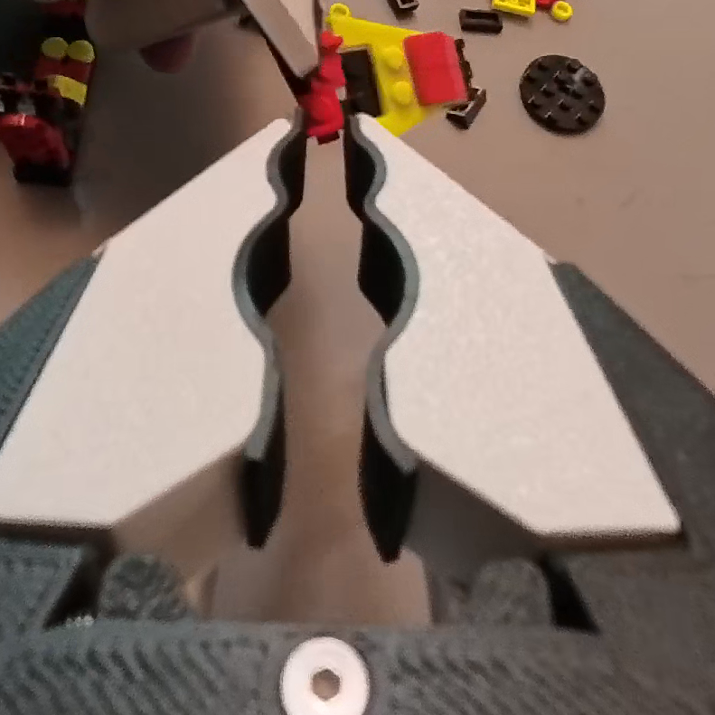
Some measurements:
1. Which has more distance from the camera: the point at (96, 58) or the point at (463, 277)?
The point at (96, 58)
2. Estimate the real-world distance between the point at (568, 572) and the point at (78, 36). Give it in meters. No need to be exact.
Approximately 0.22 m
3. The point at (78, 36) and the point at (568, 572): which one is nearer to the camera?
The point at (568, 572)
4. distance camera the point at (94, 467)
Give it in meters. No need to be exact.
Approximately 0.07 m
5. camera to the point at (205, 135) distance pls
Give it in meters. No need to be exact.
Approximately 0.23 m
6. Say the depth of the point at (492, 254). Give it in meters. No need to be exact.
Approximately 0.10 m
7. Distance between the point at (463, 277) and the point at (94, 467) please
Give it in meters. No need to be exact.
Approximately 0.05 m
8. What's the as-the-crow-flies distance from the point at (205, 135) to the point at (96, 58)? Give it in meters. No need to be exact.
Approximately 0.05 m
